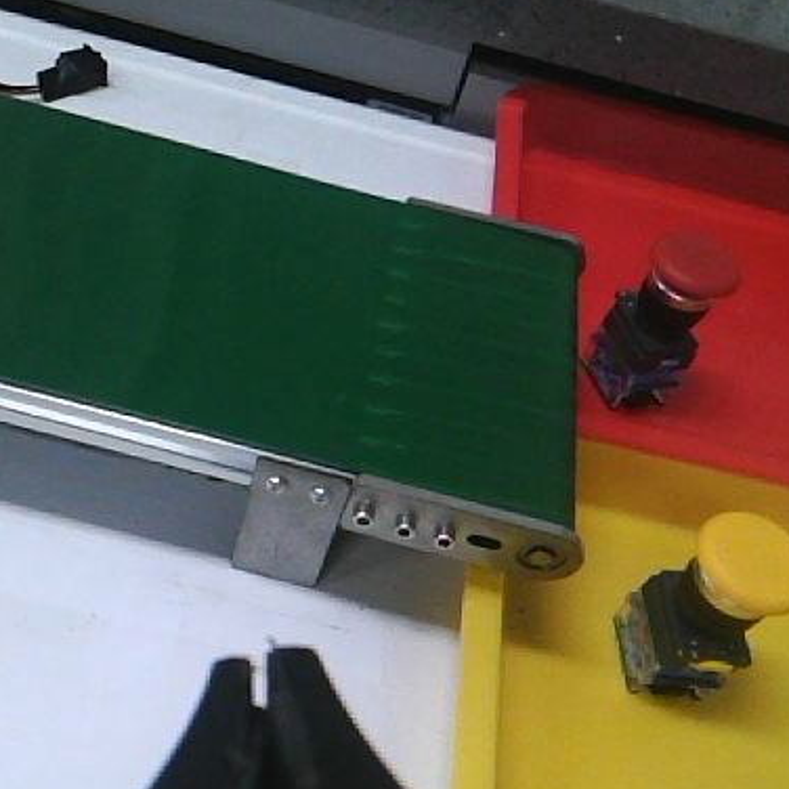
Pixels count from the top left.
### Hey, quick question: would the red button seen at [693, 265] be narrow enough for the gripper if the fingers open to 8 cm? Write 1 for yes and 0 for no.
1

### Give the horizontal direction the yellow button seen at [754, 565] has to move in to be centred in the image.
left

### Considering only the image's vertical axis, to reach the red button seen at [693, 265], which way does the yellow button seen at [754, 565] need to move?
up

